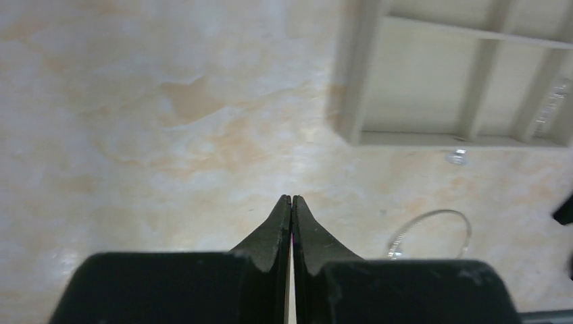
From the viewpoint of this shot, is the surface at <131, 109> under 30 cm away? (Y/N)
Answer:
Y
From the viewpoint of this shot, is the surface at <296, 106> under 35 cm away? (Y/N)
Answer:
Y
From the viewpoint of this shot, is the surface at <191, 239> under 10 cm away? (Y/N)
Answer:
N
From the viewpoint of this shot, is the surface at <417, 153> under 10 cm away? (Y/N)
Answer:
N
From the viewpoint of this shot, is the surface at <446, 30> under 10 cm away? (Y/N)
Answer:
N
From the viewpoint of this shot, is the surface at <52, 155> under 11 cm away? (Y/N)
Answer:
N
